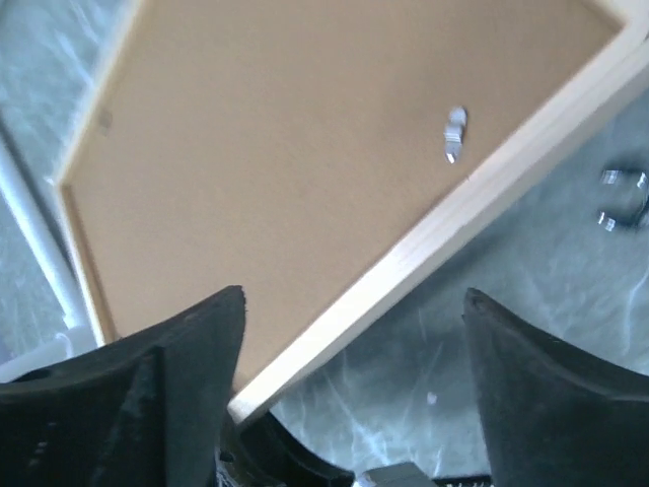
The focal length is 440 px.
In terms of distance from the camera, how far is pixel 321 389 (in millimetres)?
413

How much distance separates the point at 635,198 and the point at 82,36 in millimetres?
504

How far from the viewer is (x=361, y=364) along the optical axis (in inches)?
15.00

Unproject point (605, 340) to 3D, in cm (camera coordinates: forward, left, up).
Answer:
(27.0, -18.4, -6.4)

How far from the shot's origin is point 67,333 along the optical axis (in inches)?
21.39

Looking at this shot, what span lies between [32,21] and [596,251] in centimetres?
57.9

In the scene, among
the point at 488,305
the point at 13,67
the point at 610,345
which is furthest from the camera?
the point at 13,67

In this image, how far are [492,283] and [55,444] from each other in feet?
0.93

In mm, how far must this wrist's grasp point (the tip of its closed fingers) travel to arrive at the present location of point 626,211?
199

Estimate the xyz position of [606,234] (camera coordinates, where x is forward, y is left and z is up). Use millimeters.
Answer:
(254, -174, 5)

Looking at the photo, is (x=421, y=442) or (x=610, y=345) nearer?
(x=610, y=345)

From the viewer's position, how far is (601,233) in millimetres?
255

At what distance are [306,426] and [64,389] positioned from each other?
0.41m

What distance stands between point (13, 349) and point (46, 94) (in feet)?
1.44

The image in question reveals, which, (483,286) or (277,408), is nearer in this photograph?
(483,286)

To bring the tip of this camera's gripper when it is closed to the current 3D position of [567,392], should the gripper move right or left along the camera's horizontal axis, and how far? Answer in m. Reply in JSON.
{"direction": "right", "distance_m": 0.029}

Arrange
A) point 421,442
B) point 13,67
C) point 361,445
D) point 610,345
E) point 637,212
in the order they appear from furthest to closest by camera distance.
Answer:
1. point 13,67
2. point 361,445
3. point 421,442
4. point 610,345
5. point 637,212

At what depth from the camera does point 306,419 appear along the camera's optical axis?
1.430 ft

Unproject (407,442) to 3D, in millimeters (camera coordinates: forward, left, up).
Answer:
(379, -73, -174)

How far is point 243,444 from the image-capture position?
26.2cm

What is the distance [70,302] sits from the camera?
1.830 feet

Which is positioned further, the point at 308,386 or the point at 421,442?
the point at 308,386

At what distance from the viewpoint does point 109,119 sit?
440mm

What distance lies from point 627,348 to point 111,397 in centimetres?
30.0

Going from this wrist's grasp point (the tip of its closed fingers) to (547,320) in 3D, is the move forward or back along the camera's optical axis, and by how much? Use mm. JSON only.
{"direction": "forward", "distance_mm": 138}

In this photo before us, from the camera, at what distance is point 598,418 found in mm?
57

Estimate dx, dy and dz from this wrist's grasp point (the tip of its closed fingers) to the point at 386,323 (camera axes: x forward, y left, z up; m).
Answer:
(0.208, -0.041, -0.047)
